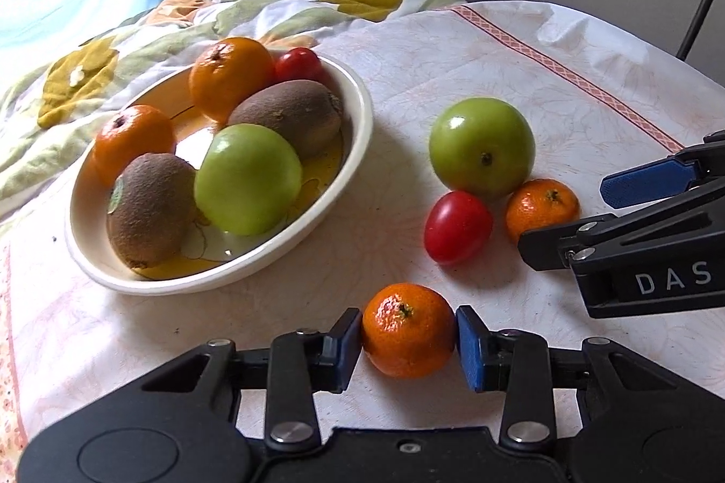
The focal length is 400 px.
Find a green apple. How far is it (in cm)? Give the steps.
Position in the image: (480, 143)
Edge pixels: (431, 133), (534, 158)
Span in pixels = sqrt((534 - 431)**2 + (158 - 133)**2) = 106 px
Real span ~ 5.3 cm
Depth = focal length * real span / span in pixels = 400 * 5.3 / 106 = 20.0 cm
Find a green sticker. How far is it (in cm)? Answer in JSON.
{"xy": [119, 184], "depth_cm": 16.6}
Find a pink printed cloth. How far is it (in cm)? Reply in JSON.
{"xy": [605, 104], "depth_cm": 27.3}
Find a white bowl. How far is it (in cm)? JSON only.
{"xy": [89, 244], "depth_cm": 17.0}
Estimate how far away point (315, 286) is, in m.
0.186
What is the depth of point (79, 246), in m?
0.160
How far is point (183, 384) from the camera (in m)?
0.081
